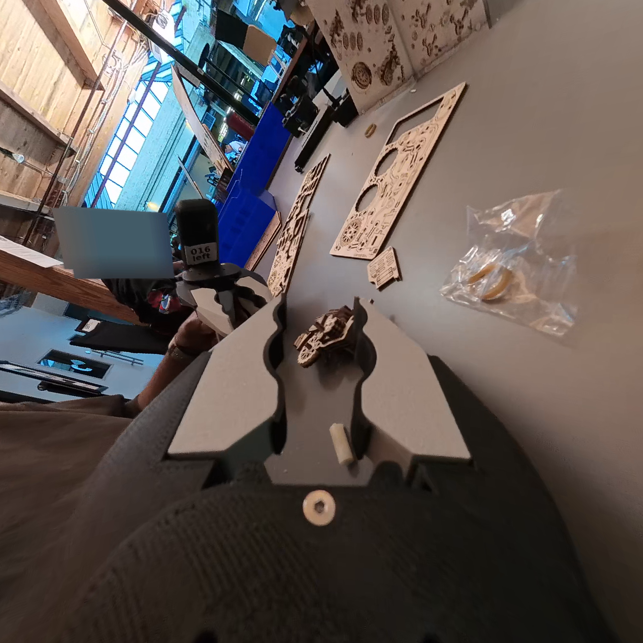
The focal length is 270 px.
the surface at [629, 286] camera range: 9.8 centimeters
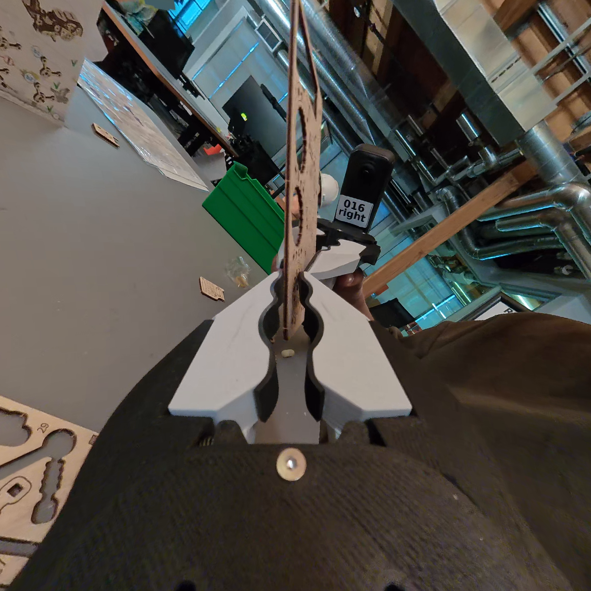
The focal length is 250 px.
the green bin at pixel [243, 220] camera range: 49.1 centimeters
